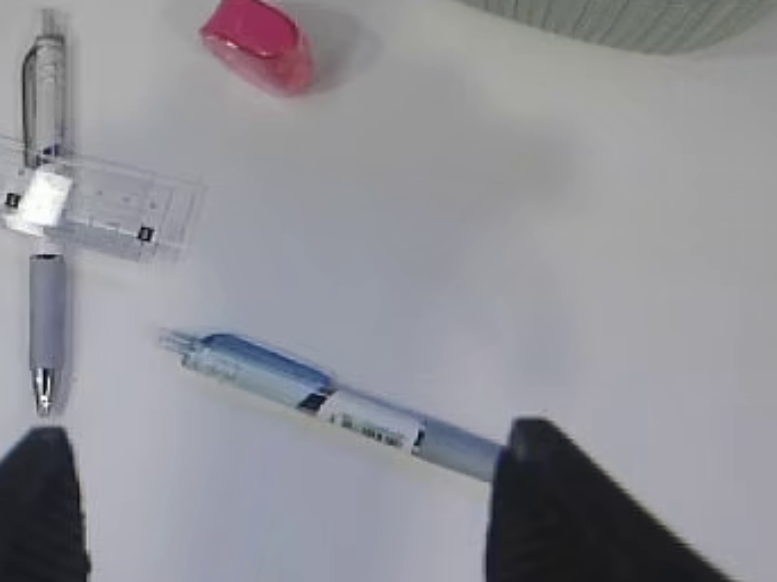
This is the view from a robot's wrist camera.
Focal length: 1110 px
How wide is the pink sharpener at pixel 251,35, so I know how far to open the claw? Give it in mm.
41 mm
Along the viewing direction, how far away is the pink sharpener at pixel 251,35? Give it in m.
0.376 m
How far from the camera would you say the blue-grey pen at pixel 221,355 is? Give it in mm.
379 mm
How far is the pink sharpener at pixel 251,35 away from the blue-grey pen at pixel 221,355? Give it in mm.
109 mm
